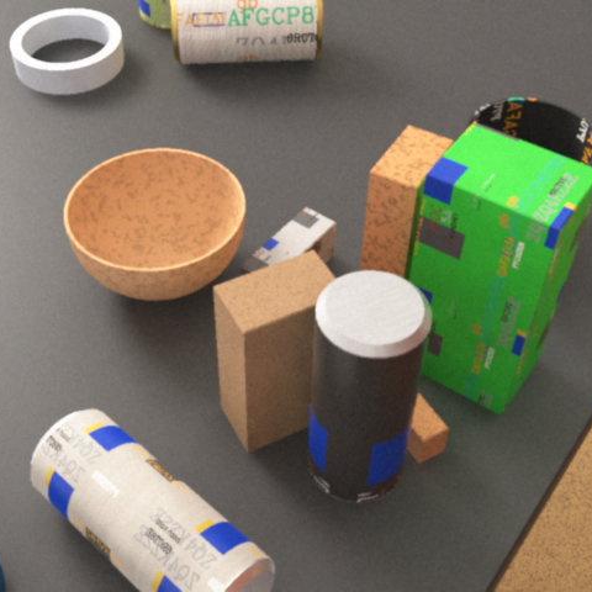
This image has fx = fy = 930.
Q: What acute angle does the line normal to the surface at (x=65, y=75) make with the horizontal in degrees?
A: 2
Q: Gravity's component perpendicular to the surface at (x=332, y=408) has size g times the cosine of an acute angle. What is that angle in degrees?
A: 90
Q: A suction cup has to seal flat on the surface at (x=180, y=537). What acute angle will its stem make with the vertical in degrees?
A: 5
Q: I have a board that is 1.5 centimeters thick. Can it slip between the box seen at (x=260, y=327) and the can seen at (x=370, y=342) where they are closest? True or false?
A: False
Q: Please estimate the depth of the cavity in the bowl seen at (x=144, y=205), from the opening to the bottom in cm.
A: 5.0
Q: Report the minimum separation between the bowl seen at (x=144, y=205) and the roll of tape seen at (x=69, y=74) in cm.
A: 16.3
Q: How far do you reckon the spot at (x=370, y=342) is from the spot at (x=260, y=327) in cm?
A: 6.5
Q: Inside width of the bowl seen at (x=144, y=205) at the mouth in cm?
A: 11.1
